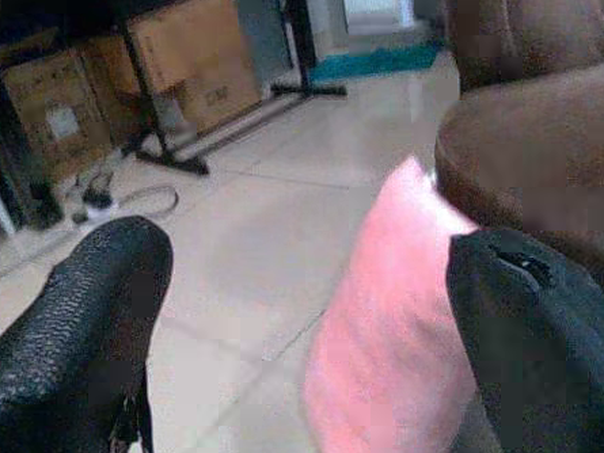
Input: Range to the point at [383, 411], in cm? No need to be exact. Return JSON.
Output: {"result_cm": 60}
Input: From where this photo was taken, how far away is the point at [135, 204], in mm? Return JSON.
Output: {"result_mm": 1531}
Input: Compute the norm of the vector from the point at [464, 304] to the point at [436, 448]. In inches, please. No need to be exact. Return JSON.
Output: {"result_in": 22}
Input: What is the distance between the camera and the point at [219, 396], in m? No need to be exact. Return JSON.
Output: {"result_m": 0.86}
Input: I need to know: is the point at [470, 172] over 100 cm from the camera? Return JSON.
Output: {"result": false}
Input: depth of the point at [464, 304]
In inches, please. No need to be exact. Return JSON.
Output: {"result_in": 4}
